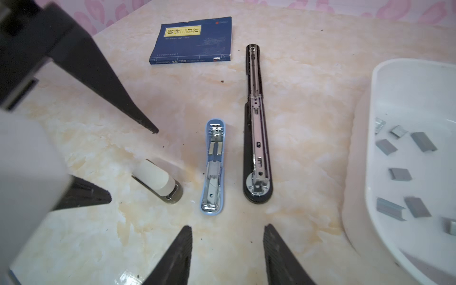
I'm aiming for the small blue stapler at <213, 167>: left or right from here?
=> left
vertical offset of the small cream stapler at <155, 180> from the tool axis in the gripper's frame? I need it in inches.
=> down 1.1
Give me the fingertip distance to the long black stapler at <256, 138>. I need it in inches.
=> 5.2
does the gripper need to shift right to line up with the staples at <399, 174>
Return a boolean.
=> True
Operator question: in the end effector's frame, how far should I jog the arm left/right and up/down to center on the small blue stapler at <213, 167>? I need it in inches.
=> left 0.6, down 1.3
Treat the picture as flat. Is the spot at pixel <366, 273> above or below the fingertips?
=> Below
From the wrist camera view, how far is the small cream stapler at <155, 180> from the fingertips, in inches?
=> 4.5
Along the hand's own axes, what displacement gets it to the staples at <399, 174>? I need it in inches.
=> right 8.2, down 1.1, forward 3.5
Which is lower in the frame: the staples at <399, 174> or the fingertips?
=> The fingertips
